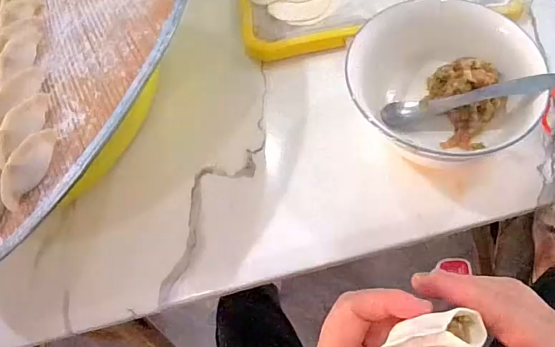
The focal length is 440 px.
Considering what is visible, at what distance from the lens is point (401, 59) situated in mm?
356

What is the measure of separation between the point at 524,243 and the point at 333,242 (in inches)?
34.82

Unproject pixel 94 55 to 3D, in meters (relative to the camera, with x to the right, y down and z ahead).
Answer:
(-0.142, -0.092, 0.308)

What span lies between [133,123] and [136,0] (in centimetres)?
14.4

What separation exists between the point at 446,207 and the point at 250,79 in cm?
22.5

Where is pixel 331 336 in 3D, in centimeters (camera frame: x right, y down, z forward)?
(2.7, 8.7, 22.4)

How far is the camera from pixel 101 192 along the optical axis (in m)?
0.422

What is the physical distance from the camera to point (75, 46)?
319mm

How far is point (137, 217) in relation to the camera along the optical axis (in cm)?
39.9

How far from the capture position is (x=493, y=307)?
19.9 cm

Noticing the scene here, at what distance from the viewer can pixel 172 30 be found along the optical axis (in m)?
0.299

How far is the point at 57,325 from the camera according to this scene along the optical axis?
0.372 meters

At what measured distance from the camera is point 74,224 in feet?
1.354

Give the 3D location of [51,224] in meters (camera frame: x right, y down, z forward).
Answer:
(-0.240, 0.041, 0.418)

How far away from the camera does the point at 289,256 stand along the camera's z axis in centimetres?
34.9
